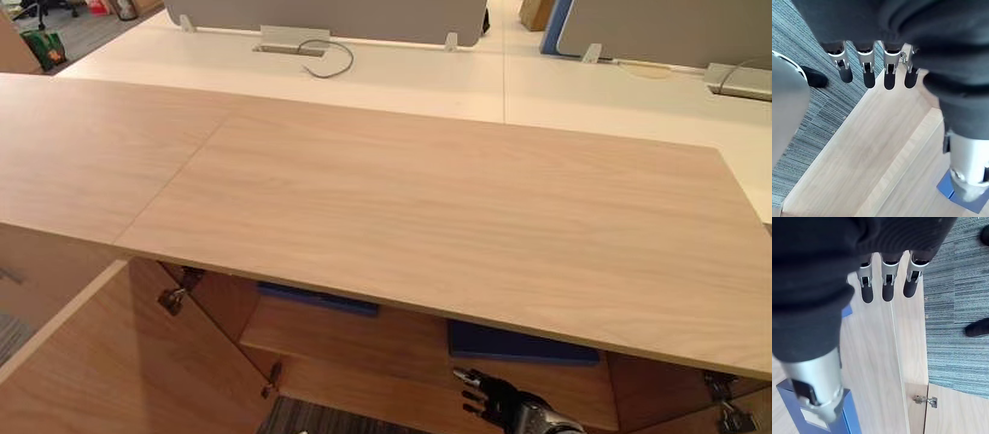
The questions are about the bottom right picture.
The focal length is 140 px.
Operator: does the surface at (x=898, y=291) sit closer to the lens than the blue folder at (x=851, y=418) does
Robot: No.
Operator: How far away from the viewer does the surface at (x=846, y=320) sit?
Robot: Approx. 23.4 cm.
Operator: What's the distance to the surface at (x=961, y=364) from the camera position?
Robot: Approx. 67.3 cm.
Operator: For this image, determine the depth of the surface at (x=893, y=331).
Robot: Approx. 21.3 cm.
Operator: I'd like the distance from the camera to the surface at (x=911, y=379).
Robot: Approx. 71.2 cm.
